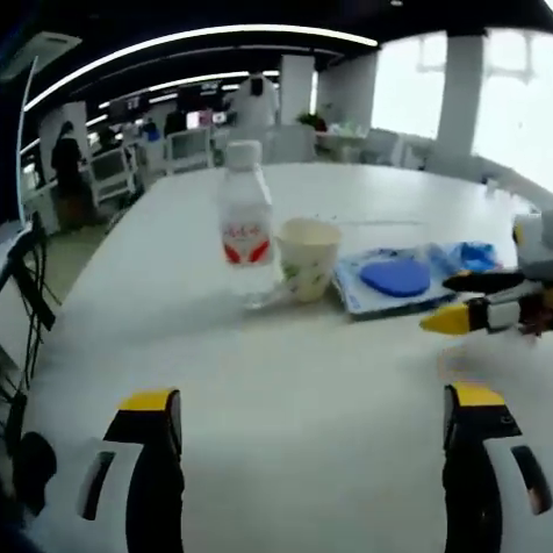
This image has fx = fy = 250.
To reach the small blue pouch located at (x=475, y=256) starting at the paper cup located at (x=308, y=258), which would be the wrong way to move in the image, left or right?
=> left
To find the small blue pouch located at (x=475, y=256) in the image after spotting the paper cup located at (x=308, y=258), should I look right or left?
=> right
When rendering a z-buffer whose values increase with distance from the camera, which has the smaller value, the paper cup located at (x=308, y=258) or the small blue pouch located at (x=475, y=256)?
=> the paper cup
